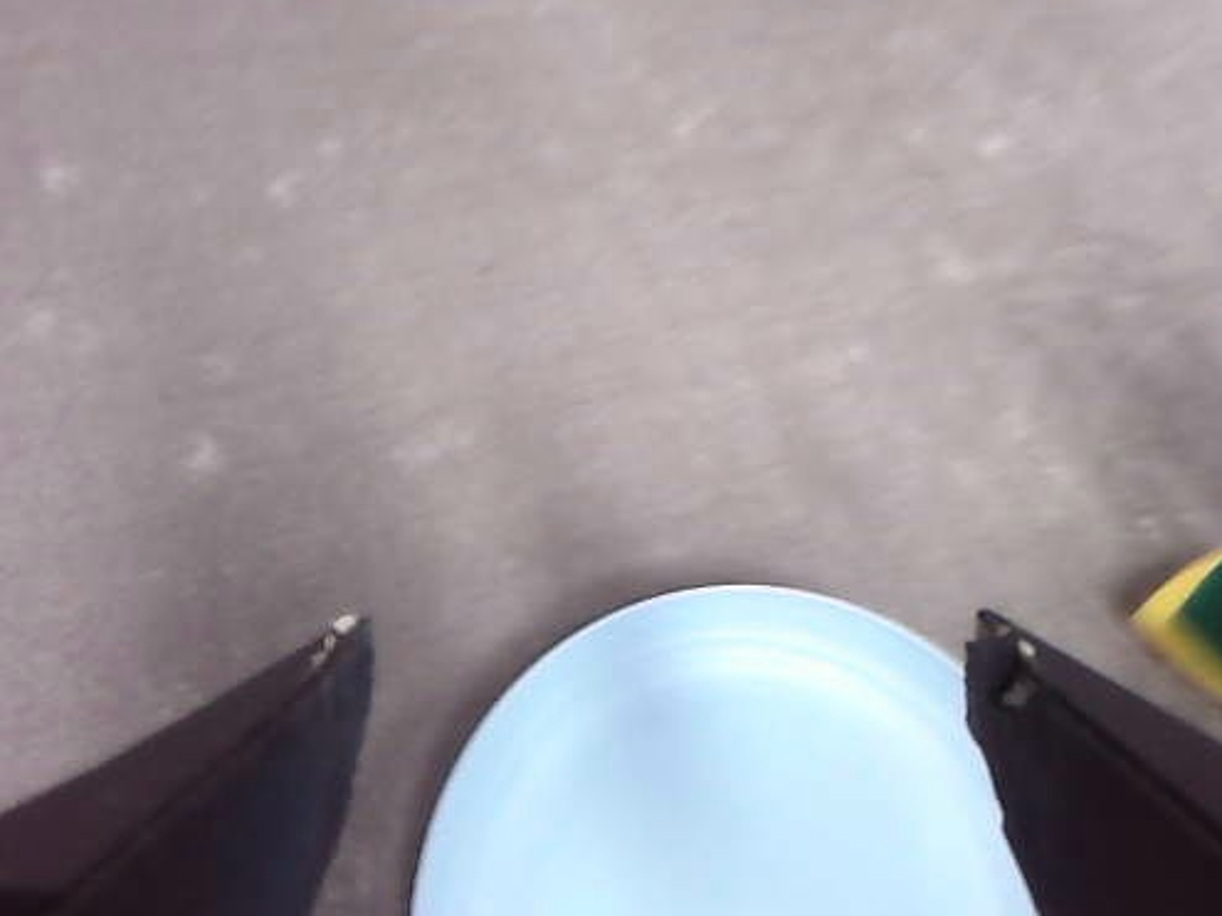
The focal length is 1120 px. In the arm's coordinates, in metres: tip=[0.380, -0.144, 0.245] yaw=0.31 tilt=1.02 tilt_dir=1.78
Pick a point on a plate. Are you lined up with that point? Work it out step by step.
Plate: pixel (729, 820)
Where the gripper would land if it went straight down: below the image
Offset right in the image ≈ 0.053 m
Offset up in the image ≈ 0.061 m
Image right, in the arm's axes = (cos(yaw), sin(yaw)) = (cos(0.31), sin(0.31)) = (0.952, 0.305)
Image up, in the arm's axes = (-sin(yaw), cos(yaw)) = (-0.305, 0.952)
Move = offset right * image right + offset up * image up = 0.053 * (0.952, 0.305) + 0.061 * (-0.305, 0.952) = (0.032, 0.074) m
Target = tip + move = (0.380, -0.144) + (0.032, 0.074) = (0.412, -0.070) m
Distance to move = sqrt(0.032^2 + 0.074^2) = 0.081 m
Lined up (within 0.02 m)? 0.081 >= 0.02, so no
